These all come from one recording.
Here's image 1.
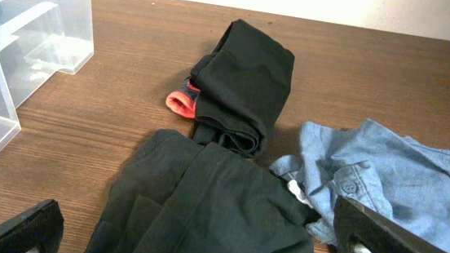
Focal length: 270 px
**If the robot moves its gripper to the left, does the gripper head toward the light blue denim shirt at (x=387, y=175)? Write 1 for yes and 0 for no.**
0

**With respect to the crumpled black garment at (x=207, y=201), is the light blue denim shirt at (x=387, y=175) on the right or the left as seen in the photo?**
right

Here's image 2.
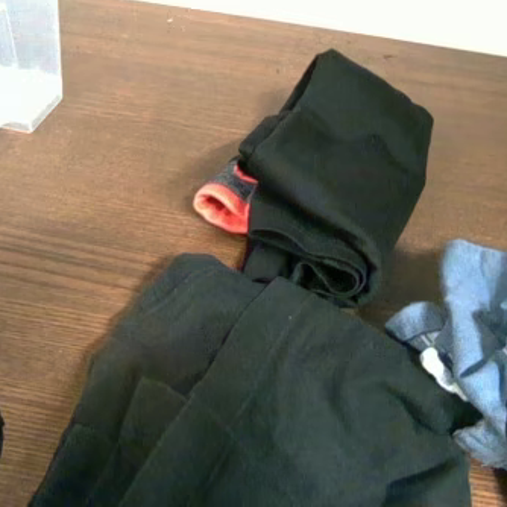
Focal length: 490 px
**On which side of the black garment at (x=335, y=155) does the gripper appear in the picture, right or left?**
left

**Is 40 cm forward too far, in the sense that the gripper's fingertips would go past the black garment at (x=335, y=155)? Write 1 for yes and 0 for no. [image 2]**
1

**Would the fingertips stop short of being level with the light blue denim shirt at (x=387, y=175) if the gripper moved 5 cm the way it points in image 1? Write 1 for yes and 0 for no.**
1

